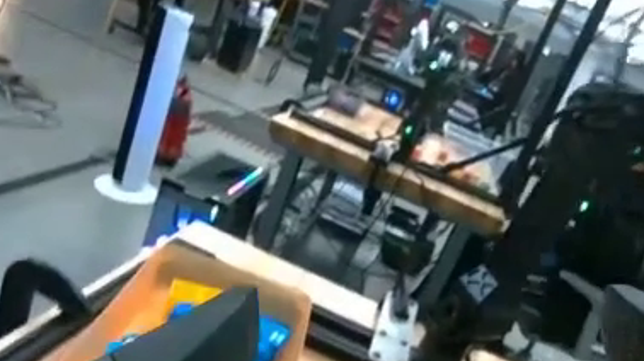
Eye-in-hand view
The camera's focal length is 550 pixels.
- the spot at pixel (333, 203) depth from viewpoint (m): 3.04
- further back: the spot at pixel (382, 230) or the spot at pixel (212, 184): spot at pixel (382, 230)
- the spot at pixel (365, 305) / the spot at pixel (641, 348) distance (m): 0.74
- the spot at pixel (310, 320) to the spot at pixel (641, 348) depth separation (m): 0.62
